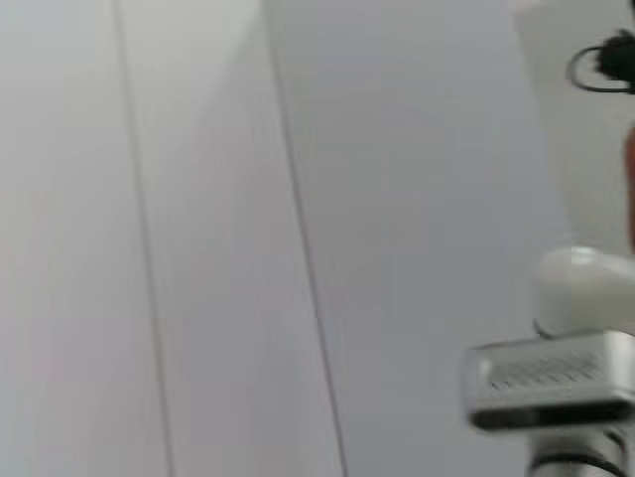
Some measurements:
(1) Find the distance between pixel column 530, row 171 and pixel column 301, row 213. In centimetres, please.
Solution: 32.6cm.
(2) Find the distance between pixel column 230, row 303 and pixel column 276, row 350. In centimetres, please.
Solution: 10.5cm.
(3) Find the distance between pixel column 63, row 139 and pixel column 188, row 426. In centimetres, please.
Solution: 29.4cm.
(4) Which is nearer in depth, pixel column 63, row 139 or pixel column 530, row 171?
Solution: Pixel column 63, row 139.
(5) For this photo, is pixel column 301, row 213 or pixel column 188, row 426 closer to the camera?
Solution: Pixel column 188, row 426.
